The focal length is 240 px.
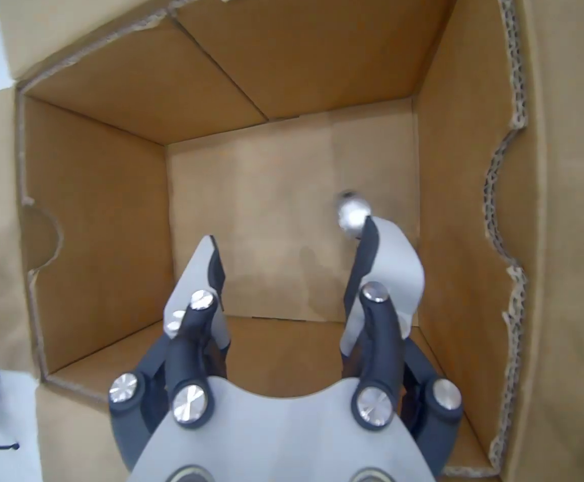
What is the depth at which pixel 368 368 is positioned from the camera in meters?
0.064

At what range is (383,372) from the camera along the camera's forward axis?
0.206 feet

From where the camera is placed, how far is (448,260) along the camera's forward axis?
0.503ft

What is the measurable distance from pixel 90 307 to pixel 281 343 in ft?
0.593

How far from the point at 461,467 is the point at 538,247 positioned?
10.0cm

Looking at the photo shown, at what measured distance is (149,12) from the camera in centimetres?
11.7

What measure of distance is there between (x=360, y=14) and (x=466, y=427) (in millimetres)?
227

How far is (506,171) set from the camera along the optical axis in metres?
0.091

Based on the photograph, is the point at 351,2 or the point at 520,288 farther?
the point at 351,2

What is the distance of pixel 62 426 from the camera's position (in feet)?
0.531

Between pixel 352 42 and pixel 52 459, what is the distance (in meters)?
0.373

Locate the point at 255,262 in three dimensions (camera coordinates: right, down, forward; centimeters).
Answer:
(-4.5, 2.5, 28.1)

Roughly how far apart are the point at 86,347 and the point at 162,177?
0.668 feet

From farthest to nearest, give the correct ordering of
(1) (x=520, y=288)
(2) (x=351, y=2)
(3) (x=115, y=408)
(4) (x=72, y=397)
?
(4) (x=72, y=397) > (2) (x=351, y=2) > (1) (x=520, y=288) > (3) (x=115, y=408)

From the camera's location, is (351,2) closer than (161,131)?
Yes

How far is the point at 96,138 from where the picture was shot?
0.224 meters

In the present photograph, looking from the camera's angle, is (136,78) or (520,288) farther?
(136,78)

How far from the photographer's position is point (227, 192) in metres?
0.287

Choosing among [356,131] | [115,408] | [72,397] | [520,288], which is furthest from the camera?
[356,131]

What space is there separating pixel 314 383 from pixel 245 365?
0.060 meters

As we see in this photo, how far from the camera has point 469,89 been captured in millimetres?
109

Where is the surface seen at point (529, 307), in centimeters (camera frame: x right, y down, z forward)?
(8.6, 2.4, 8.2)

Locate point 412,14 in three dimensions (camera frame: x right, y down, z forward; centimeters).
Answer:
(6.7, -12.6, 12.3)
